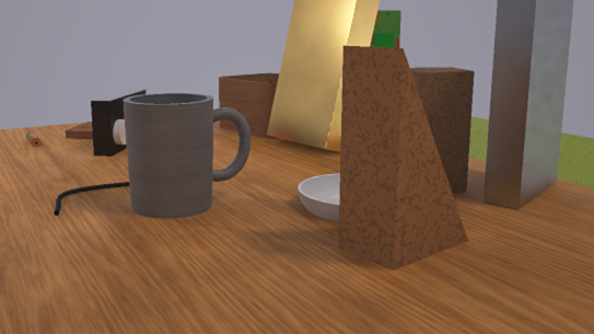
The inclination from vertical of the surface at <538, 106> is 0°.
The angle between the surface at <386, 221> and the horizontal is 90°.
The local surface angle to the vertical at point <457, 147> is 0°.
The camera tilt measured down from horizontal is 14°.
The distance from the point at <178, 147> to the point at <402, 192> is 0.17 m.
